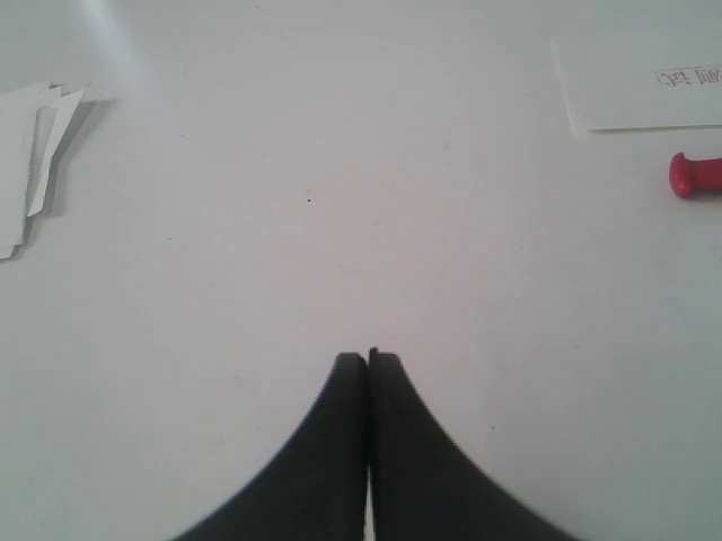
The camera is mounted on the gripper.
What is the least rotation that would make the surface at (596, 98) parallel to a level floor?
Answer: Approximately 1 degree.
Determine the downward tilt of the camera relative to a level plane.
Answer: Approximately 51 degrees.
